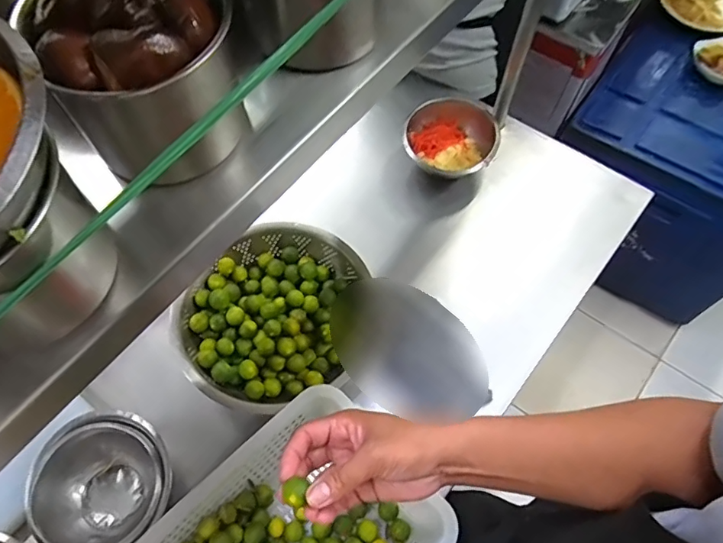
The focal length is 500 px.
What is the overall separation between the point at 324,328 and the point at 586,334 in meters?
1.259

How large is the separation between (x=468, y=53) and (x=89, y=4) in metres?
0.754

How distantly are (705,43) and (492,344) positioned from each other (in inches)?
41.73

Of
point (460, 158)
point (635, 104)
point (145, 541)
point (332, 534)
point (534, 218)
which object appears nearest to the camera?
point (145, 541)

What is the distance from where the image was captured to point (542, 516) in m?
0.456

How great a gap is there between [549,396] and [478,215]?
0.957 meters

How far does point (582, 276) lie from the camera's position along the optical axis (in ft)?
3.115

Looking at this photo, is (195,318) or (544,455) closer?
(544,455)

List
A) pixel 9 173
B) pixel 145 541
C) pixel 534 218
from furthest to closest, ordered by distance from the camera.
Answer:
pixel 534 218, pixel 145 541, pixel 9 173

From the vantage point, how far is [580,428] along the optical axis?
1.400 feet

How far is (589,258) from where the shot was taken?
91.7cm

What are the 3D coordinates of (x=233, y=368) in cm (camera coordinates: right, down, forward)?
(-17.1, 13.1, 65.7)

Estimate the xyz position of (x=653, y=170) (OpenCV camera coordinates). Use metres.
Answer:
(0.725, -0.245, 1.301)

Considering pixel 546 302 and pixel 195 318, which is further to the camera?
pixel 546 302

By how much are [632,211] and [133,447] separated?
32.70 inches

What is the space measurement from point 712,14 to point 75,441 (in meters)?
1.903

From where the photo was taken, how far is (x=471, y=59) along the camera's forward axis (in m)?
0.929

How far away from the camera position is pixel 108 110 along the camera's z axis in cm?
30.0

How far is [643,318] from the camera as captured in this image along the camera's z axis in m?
1.674

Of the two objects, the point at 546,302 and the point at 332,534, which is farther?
the point at 546,302

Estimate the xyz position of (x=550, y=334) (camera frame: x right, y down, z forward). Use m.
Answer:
(0.391, 0.133, 1.047)

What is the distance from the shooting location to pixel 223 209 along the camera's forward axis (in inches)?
16.39

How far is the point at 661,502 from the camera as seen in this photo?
40.4cm
